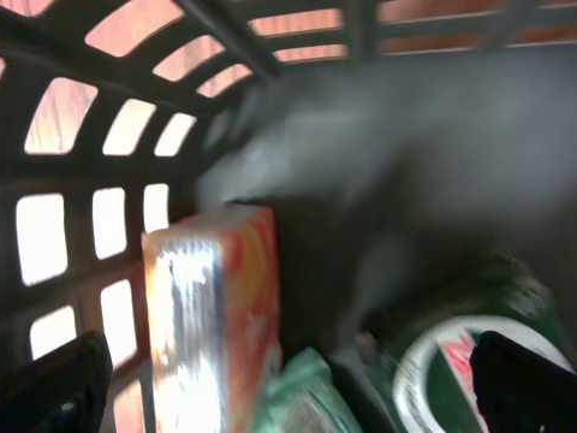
Measured left/right from the fingertips, the green packet at (302,407) sits 6 millimeters right.
Ignoring sideways offset, the green packet at (302,407) is ahead of the fingertips along the gripper's pointing direction by 31 millimeters.
Viewed through the wrist-mounted camera, the green packet at (302,407) is displaced vertically from the gripper's boresight by 58 millimeters down.
